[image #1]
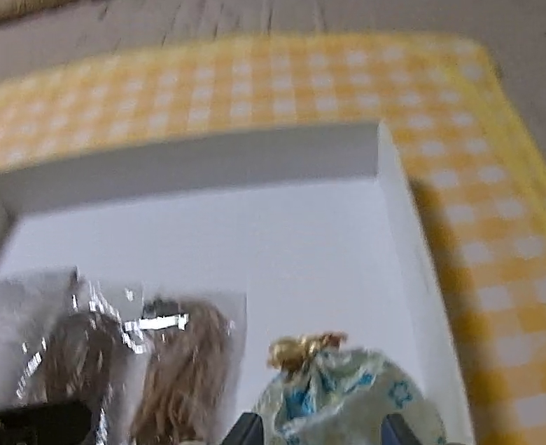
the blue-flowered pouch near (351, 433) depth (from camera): 20.8 cm.
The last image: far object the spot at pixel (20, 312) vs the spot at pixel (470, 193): The spot at pixel (470, 193).
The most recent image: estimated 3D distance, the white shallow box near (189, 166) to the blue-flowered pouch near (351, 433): 24.2 cm.
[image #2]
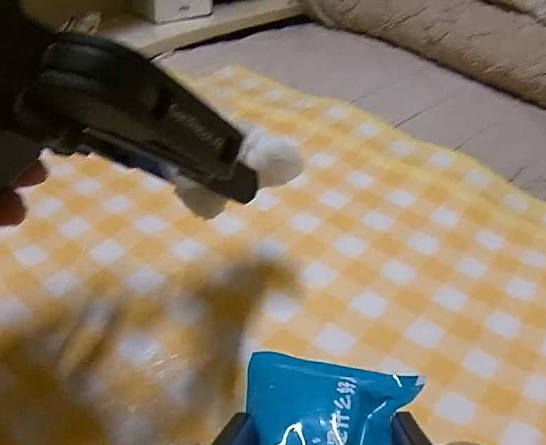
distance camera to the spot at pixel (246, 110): 52.8 cm.
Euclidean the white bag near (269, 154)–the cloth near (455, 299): 18.6 cm.
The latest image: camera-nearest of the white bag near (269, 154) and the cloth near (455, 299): The white bag.
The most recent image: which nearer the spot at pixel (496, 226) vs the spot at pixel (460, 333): The spot at pixel (460, 333).
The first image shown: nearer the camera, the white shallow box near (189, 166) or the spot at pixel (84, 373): The spot at pixel (84, 373).
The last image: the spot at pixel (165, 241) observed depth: 35.8 cm.
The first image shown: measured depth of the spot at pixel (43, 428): 15.2 cm.
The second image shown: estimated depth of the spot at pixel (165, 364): 27.3 cm.
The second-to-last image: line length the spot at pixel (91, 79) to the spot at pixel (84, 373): 40.1 cm.
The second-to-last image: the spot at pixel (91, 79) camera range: 57.1 cm.
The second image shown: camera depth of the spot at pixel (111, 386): 25.8 cm.
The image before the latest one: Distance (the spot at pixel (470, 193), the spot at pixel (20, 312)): 32.9 cm.
